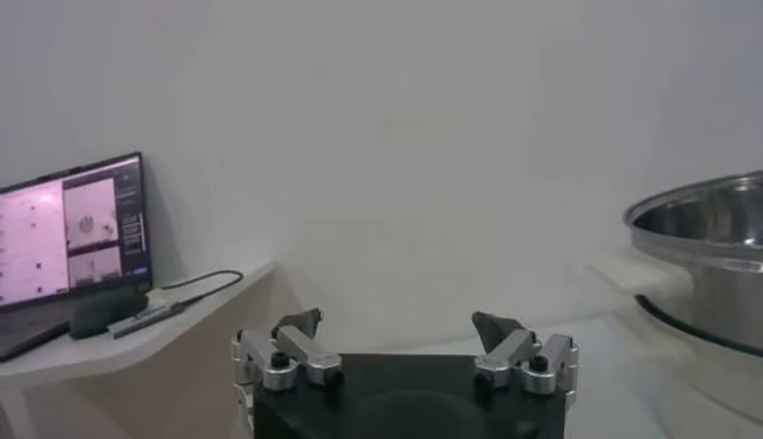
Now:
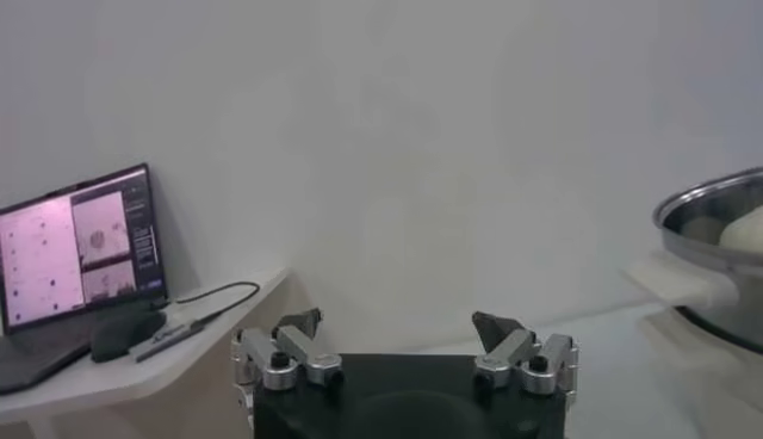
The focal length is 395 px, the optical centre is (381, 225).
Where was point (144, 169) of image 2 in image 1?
[138, 158]
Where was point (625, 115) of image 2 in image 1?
[607, 125]
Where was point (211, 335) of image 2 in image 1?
[192, 316]
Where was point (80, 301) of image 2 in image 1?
[64, 285]
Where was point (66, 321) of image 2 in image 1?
[48, 303]
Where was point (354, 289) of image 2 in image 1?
[338, 285]
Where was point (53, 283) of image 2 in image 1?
[38, 266]
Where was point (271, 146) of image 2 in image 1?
[264, 140]
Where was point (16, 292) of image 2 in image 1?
[0, 274]
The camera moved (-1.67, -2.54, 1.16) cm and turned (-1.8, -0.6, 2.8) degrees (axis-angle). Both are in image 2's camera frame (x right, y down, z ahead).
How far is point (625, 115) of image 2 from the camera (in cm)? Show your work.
In image 1: (607, 125)
Lens distortion: small
With the camera's turn undone = (607, 125) rotated by (1.8, 0.6, -2.8) degrees = (609, 100)
Parallax in x = 609 - 625 = -16 px
Pixels from centre = 609 - 381 = 228 px
Depth = (focal length · move right - pixels from centre · move ahead) / parallax = (395 · (-1.67) - 228 · 1.16) / (-16) = (-659.65 - 264.48) / (-16) = -924.13 / (-16) = 57.8 cm
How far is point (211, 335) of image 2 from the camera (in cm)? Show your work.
In image 1: (192, 316)
Lens distortion: small
With the camera's turn undone = (192, 316) rotated by (1.8, 0.6, -2.8) degrees = (203, 312)
Parallax in y = 312 - 335 = -23 px
Pixels from centre = 312 - 225 = 87 px
Depth = (focal length · move down - pixels from centre · move ahead) / parallax = (395 · (-2.54) - 87 · 1.16) / (-23) = (-1003.3 - 100.92) / (-23) = -1104.22 / (-23) = 48.0 cm
